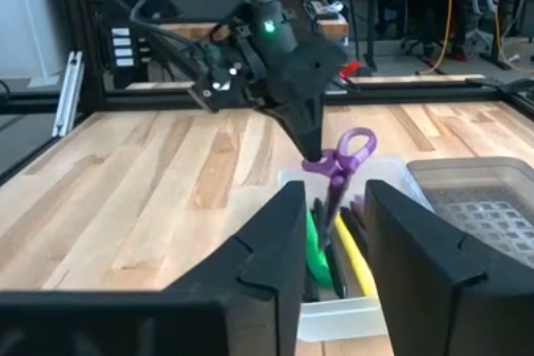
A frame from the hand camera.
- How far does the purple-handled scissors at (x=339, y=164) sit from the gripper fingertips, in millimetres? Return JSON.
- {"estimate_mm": 280}
